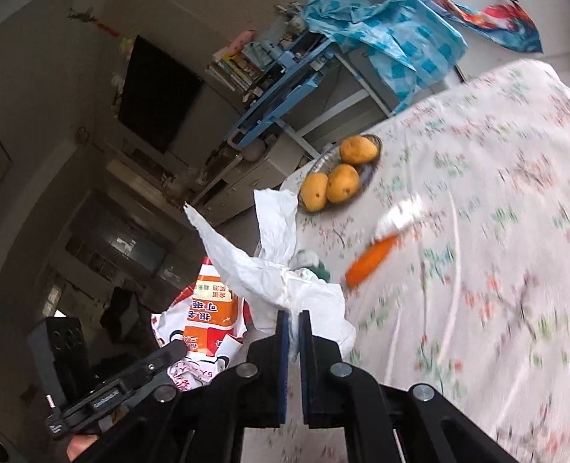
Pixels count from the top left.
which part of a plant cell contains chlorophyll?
the chloroplasts
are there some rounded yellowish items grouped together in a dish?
yes, there are a few of them sitting together in a dish.
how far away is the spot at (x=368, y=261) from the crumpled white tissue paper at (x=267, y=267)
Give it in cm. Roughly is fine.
~13 cm
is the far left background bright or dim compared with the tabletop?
it's a lot dimmer than the tabletop.
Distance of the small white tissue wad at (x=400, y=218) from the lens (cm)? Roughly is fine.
Looks like 22 cm.
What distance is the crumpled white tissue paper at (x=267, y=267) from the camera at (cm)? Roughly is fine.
13 cm, roughly.
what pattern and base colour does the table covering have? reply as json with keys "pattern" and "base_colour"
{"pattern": "floral", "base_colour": "white"}
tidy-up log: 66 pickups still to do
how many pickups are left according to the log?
66 pickups
